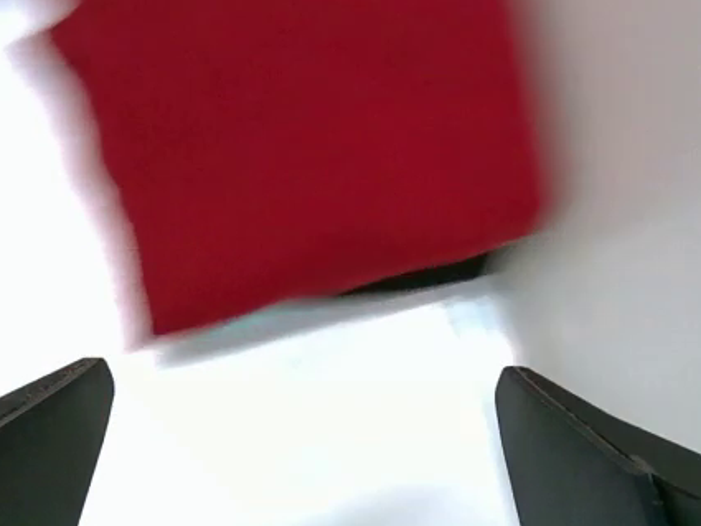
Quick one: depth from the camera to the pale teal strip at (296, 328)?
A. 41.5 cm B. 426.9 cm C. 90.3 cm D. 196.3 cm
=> A
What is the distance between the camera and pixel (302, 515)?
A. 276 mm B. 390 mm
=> B
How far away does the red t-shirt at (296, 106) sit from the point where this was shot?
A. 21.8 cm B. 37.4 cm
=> B
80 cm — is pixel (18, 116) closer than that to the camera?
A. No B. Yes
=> B
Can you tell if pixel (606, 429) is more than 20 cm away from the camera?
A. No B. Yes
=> A
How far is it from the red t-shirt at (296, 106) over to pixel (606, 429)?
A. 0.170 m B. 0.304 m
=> B
